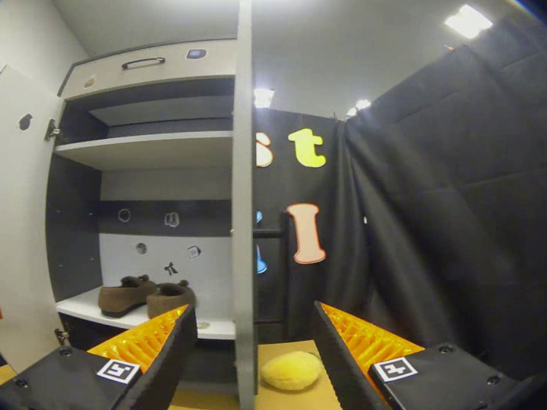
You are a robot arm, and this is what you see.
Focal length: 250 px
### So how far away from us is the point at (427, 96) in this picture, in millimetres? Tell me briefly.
Measured from the camera, the point at (427, 96) is 752 millimetres away.

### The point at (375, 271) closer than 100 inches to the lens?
yes

